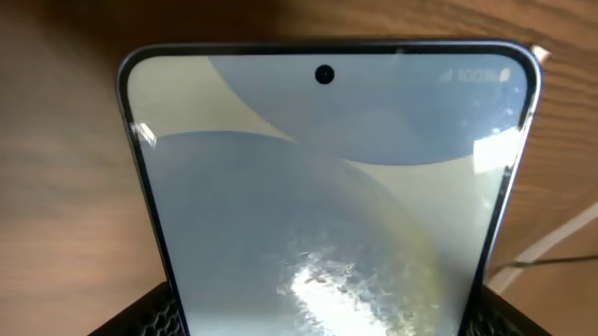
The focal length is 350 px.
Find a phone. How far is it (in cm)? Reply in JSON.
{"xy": [322, 201], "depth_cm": 7.3}
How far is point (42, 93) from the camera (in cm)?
9.0
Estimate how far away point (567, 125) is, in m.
0.26
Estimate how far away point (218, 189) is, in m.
0.07
